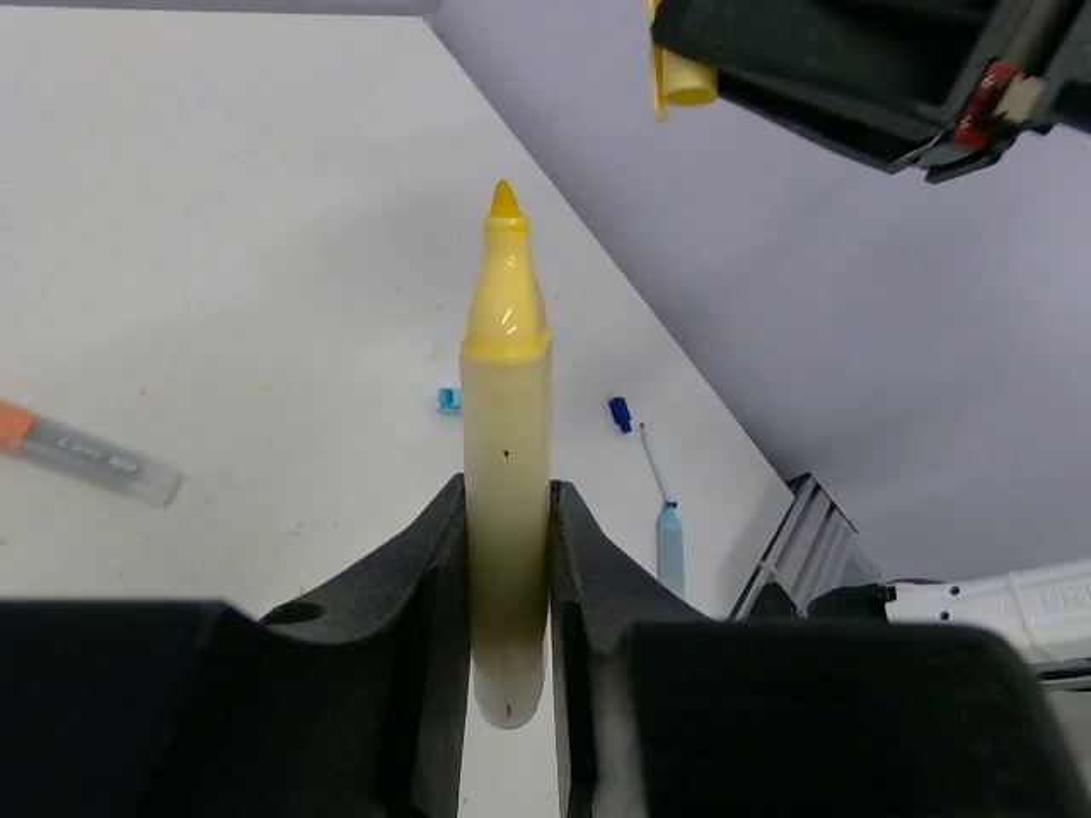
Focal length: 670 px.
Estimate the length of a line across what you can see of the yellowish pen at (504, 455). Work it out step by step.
Physical size ~ 1.5 cm
Endpoints: (464, 455), (549, 455)
Apparent size = 549 - 464 = 85 px
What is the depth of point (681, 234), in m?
0.741
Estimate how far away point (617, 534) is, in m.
0.568
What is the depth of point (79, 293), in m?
0.396
